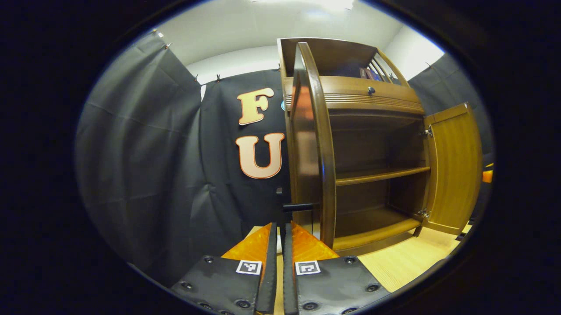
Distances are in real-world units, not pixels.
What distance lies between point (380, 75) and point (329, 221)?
0.883 metres

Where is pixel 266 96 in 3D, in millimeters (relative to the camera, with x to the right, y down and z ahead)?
(-95, -512, 884)

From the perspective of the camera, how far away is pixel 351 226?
51.5cm

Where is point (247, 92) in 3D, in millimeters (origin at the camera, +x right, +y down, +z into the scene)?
(-243, -581, 916)

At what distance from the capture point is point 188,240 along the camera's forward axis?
1.881ft

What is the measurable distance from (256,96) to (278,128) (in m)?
0.332

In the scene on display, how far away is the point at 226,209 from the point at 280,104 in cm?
91.3

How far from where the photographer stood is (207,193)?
0.822 metres

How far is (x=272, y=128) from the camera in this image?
866 millimetres

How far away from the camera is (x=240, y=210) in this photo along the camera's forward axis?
0.945 m

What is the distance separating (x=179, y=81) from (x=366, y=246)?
4.632 feet

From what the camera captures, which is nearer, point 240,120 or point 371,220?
point 371,220

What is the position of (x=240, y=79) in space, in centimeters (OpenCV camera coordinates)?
(-32.9, -75.5, 94.5)

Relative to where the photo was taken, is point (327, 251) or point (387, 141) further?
point (387, 141)

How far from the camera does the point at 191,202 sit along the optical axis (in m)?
0.704

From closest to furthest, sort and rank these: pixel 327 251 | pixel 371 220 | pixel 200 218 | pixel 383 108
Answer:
pixel 327 251 < pixel 383 108 < pixel 371 220 < pixel 200 218

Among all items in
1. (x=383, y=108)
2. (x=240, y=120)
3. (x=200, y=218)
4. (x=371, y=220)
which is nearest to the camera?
(x=383, y=108)

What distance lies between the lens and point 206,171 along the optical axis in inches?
33.83

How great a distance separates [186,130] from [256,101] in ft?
1.719

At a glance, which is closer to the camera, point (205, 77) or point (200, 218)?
point (200, 218)

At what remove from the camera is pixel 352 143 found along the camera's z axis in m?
0.658

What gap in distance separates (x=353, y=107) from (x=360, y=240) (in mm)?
518

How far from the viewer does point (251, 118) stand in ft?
2.901
